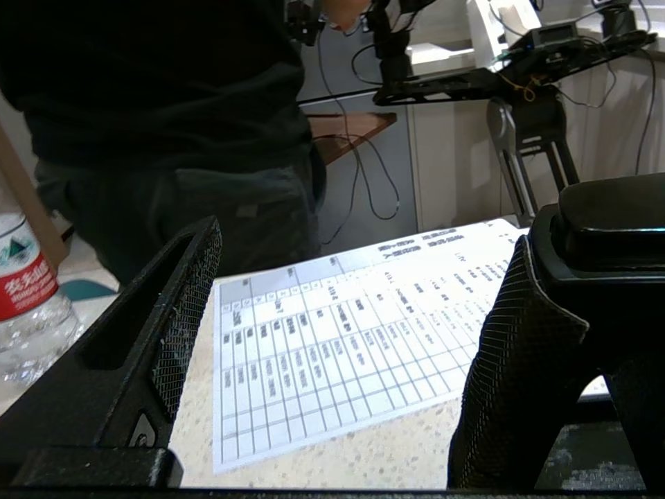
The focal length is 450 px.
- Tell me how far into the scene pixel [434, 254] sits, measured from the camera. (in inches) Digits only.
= 16.8
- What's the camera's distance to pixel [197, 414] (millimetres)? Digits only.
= 303
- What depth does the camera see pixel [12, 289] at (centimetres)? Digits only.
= 32.5
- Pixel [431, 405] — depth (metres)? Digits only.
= 0.276
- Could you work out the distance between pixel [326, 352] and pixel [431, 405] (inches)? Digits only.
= 3.5
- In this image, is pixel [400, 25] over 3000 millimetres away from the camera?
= No
